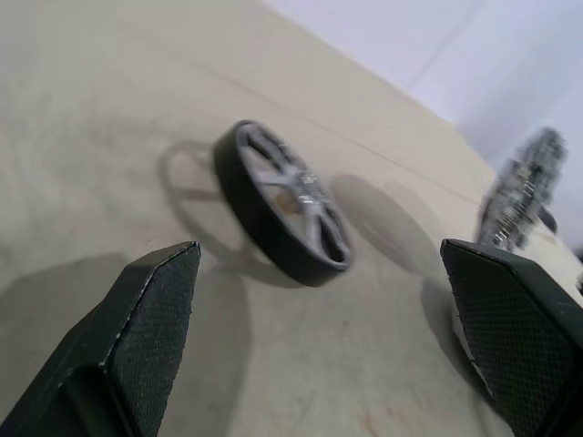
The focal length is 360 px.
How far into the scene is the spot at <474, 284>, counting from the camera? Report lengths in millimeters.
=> Depth: 87mm.
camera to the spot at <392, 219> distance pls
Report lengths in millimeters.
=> About 288mm from the camera.
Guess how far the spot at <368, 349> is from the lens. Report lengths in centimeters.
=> Its depth is about 16.5cm.
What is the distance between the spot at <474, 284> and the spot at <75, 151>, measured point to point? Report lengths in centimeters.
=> ~14.9cm
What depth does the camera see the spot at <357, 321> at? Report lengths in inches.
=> The camera is 6.8in from the spot at <357, 321>.
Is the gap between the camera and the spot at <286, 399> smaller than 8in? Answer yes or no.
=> yes
